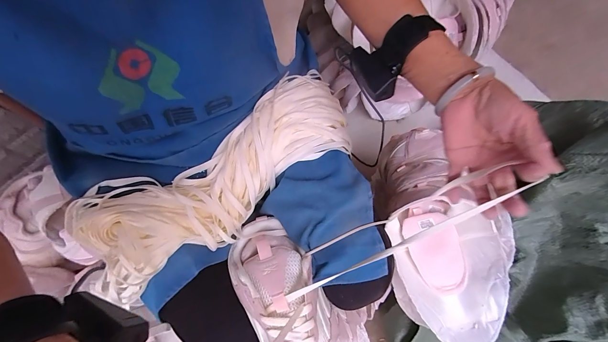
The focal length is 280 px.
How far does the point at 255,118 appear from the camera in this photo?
13.85 inches

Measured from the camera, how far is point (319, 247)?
13.34 inches

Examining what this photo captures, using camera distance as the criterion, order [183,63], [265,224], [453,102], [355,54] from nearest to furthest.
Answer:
[183,63] < [453,102] < [355,54] < [265,224]

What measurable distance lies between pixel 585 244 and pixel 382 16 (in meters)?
0.531

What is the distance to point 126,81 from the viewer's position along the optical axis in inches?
9.12

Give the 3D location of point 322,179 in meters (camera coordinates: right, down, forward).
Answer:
(0.024, 0.011, 0.352)

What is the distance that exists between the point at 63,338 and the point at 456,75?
0.383 m

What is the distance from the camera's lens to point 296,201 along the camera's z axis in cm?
35.5

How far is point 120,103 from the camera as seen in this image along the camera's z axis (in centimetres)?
24.3

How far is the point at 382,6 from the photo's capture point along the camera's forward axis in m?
0.309

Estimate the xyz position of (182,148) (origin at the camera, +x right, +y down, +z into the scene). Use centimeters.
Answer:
(-14.0, -2.6, 31.8)

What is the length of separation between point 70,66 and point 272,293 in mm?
277

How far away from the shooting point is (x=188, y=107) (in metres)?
0.277

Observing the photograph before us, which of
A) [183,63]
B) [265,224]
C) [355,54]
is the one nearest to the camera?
[183,63]

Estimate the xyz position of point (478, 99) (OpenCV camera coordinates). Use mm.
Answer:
(173, -71, 273)

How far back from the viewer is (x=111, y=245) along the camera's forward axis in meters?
0.305

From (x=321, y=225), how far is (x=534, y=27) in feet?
4.190

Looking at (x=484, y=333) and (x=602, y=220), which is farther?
(x=602, y=220)

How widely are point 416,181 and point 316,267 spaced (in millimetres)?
215

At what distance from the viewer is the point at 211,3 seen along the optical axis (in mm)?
219

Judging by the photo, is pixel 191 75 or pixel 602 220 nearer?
pixel 191 75

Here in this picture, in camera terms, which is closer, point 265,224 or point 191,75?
point 191,75
